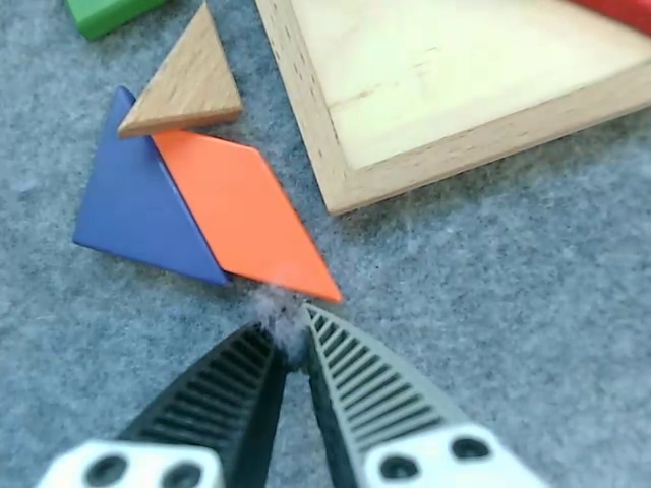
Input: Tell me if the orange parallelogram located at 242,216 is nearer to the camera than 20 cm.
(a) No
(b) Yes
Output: (b)
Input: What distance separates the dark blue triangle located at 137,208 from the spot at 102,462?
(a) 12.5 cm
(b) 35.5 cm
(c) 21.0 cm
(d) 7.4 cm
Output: (d)
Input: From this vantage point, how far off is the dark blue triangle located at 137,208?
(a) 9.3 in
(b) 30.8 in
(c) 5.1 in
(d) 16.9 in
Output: (c)
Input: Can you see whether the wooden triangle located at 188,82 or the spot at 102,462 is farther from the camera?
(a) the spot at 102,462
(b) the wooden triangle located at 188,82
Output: (b)
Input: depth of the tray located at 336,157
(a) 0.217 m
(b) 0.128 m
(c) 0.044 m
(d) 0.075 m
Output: (b)
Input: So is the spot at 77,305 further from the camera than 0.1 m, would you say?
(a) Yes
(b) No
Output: (a)
